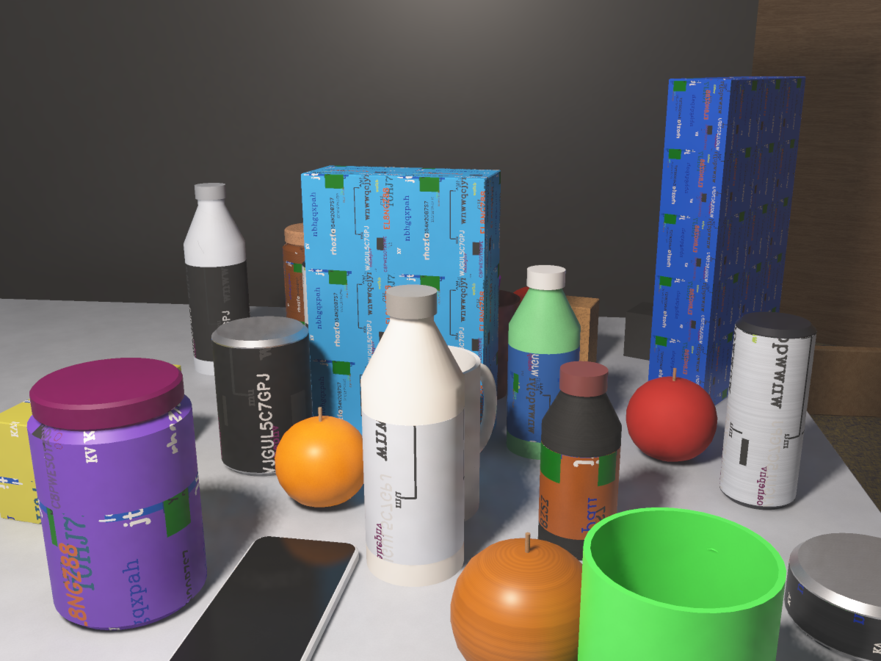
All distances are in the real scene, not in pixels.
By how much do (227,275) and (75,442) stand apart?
1.423ft

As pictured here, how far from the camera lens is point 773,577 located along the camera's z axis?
37.4cm

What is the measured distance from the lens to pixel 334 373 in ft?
2.400

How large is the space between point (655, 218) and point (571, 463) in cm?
71.9

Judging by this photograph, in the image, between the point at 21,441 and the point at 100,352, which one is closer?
the point at 21,441

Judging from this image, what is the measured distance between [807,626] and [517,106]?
0.835 metres

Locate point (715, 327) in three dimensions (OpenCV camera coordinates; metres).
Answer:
(0.244, -0.002, 0.776)

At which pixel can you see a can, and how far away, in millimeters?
(766, 409), 598 millimeters

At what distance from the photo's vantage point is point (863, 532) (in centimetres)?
59.3

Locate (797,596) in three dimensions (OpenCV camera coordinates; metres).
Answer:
(0.198, 0.147, 0.485)

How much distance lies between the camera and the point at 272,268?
127.6cm

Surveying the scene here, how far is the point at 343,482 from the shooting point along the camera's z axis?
23.77 inches

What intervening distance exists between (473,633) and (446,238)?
0.333m

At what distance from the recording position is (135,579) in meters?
0.481

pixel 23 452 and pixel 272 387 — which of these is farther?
pixel 272 387

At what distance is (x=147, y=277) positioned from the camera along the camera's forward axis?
1305mm

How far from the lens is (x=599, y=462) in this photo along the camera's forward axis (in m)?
0.541
